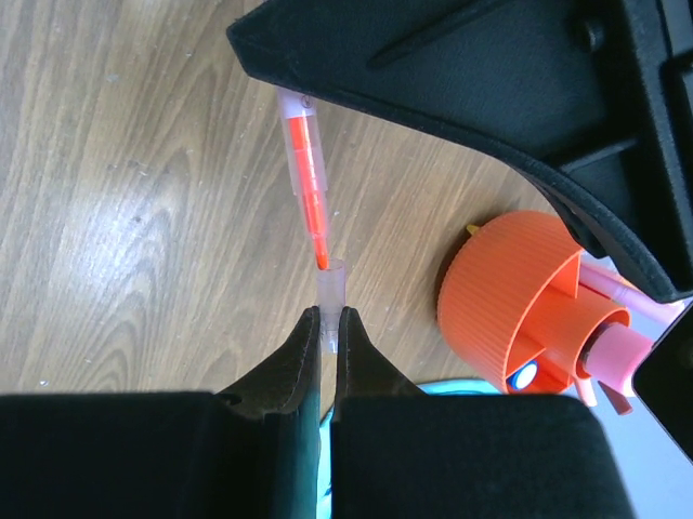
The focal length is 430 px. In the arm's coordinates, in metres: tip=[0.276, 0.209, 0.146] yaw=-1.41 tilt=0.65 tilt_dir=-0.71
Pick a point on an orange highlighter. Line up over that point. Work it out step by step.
Orange highlighter: at (297, 107)
Where the gripper would land: (225, 207)
Error right in the picture: about -0.006 m (measured parallel to the ground, though from here the point appears right of the landing spot)
Error up in the picture: about 0.070 m
Picture right, in the arm's axes = (cos(yaw), sin(yaw)) = (cos(-1.41), sin(-1.41)) = (0.160, -0.987)
Picture up, in the arm's axes = (-sin(yaw), cos(yaw)) = (0.987, 0.160)
Move = error right * picture right + error up * picture up = -0.006 * (0.160, -0.987) + 0.070 * (0.987, 0.160) = (0.068, 0.017) m
New position = tip + move = (0.276, 0.209) + (0.068, 0.017) = (0.344, 0.226) m
Distance to move = sqrt(0.068^2 + 0.017^2) = 0.070 m
Lined up before the move (within 0.02 m)? 0.070 >= 0.02, so no
